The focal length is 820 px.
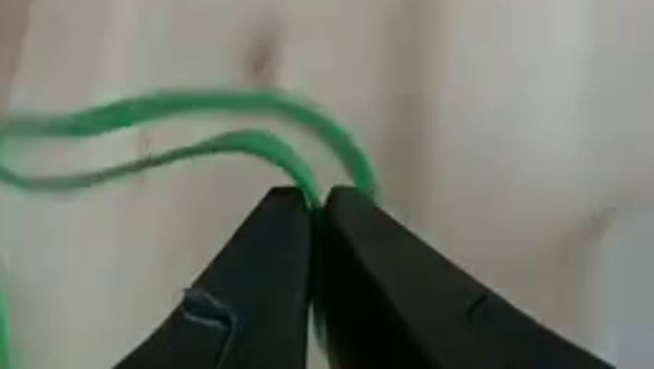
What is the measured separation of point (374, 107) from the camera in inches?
8.68

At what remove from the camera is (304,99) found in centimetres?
21.5

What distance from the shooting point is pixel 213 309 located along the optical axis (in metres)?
0.073

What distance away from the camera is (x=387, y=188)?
21.9 cm

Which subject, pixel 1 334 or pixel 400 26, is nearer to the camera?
pixel 1 334

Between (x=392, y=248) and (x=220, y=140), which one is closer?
(x=392, y=248)

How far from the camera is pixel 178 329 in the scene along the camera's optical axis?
2.71 inches

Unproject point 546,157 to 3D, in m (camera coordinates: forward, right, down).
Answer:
(0.234, 0.060, -0.008)

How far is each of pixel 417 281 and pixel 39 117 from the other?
0.463 ft

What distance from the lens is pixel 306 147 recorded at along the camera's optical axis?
0.214m

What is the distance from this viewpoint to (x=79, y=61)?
0.652ft

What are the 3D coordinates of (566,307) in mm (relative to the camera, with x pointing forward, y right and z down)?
(231, 63, 32)

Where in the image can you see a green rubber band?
[127, 135]

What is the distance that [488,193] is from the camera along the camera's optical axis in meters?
0.228

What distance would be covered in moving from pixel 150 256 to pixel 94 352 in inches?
1.01

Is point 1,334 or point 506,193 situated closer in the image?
point 1,334

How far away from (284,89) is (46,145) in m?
0.062
